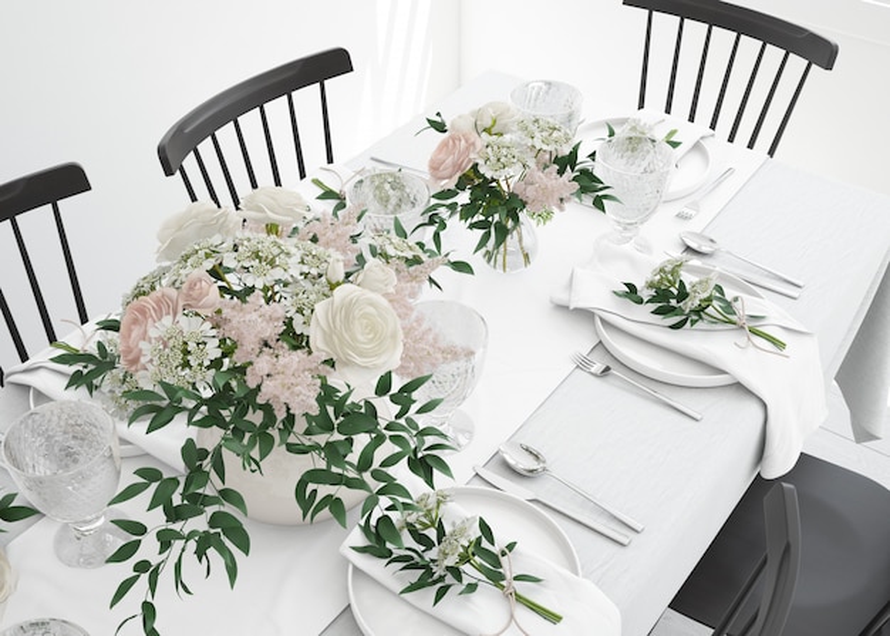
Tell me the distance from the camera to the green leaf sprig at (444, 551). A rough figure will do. approx. 1.7 metres
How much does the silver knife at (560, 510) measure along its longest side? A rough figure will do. approx. 0.2 metres
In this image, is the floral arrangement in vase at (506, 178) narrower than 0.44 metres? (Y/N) Y
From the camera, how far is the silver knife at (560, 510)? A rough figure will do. approx. 1.9 metres
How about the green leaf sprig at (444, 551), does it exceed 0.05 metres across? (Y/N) Y
